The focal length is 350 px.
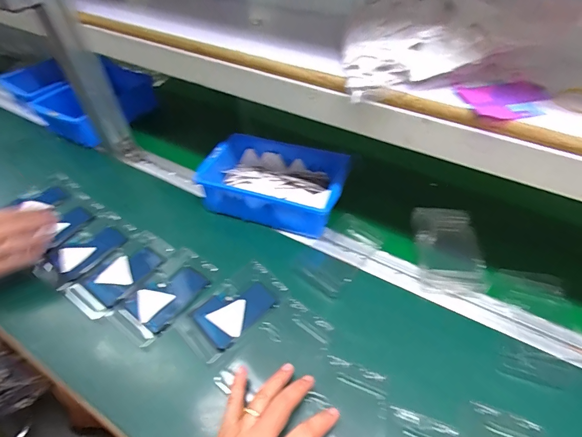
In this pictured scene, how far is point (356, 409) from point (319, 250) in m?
0.190

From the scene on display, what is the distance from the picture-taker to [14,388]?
65.6 cm

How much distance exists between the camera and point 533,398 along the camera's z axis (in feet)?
1.198

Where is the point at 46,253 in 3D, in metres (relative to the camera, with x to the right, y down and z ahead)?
(-0.332, 0.047, 0.475)

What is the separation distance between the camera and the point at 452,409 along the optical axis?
347 millimetres

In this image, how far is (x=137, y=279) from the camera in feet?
1.494

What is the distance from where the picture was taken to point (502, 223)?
55.1cm

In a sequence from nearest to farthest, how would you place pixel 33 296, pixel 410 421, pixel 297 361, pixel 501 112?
pixel 501 112, pixel 410 421, pixel 297 361, pixel 33 296

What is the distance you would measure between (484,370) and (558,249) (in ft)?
0.965

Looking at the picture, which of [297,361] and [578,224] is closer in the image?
[297,361]

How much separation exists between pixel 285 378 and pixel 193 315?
0.454 ft

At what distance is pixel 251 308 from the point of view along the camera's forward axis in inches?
16.59

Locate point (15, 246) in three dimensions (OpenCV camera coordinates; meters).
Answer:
(-0.332, 0.034, 0.421)

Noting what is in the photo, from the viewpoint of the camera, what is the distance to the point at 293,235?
1.601 ft

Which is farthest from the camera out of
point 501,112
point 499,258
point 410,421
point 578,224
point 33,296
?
point 499,258

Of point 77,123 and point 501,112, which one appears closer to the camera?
point 501,112

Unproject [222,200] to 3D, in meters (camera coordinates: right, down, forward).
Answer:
(-0.099, -0.026, 0.505)

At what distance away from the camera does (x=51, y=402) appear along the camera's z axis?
0.904 m

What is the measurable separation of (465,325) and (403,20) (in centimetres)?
33.0

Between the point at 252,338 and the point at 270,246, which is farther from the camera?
the point at 270,246

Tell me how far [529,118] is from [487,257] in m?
0.350

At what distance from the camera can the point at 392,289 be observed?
43.1 cm

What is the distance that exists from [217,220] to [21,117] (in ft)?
1.791
